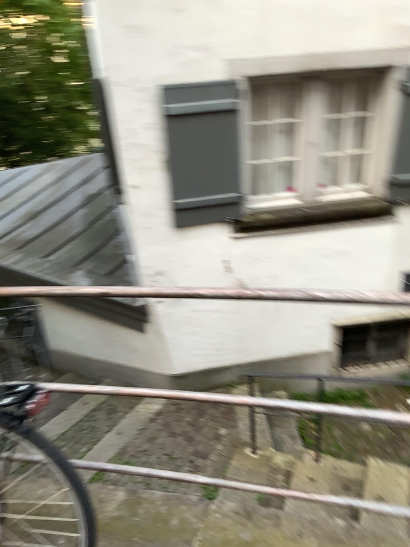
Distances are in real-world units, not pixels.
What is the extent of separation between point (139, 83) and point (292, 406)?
10.3 ft

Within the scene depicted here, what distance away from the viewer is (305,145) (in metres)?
4.22

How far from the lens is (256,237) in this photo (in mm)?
4309

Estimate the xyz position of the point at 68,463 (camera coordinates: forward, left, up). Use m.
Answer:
(1.33, 0.40, -0.56)

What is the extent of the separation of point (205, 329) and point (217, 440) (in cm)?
107

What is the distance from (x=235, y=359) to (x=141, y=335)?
105 centimetres

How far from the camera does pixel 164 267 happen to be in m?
4.31

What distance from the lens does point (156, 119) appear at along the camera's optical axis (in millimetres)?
3732

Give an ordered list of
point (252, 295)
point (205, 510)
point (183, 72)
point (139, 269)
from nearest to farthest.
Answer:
point (252, 295) → point (205, 510) → point (183, 72) → point (139, 269)

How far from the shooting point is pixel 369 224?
4398mm

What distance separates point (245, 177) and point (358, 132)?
3.78 ft

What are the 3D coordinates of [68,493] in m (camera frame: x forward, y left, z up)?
(1.64, 0.50, -0.80)

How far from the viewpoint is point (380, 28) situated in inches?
147

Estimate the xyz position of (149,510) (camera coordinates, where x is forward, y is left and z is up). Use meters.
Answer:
(1.64, 0.20, -0.87)

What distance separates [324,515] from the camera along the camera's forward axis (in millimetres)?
1580

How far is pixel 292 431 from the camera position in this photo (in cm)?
447

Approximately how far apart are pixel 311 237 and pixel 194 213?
46.7 inches

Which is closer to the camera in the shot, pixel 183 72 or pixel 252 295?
pixel 252 295

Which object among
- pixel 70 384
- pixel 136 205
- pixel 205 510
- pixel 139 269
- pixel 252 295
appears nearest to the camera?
pixel 252 295

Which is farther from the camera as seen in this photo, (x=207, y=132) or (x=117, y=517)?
(x=207, y=132)

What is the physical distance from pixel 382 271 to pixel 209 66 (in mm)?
2571

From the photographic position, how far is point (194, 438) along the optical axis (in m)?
4.38

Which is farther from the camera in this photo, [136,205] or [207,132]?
[136,205]
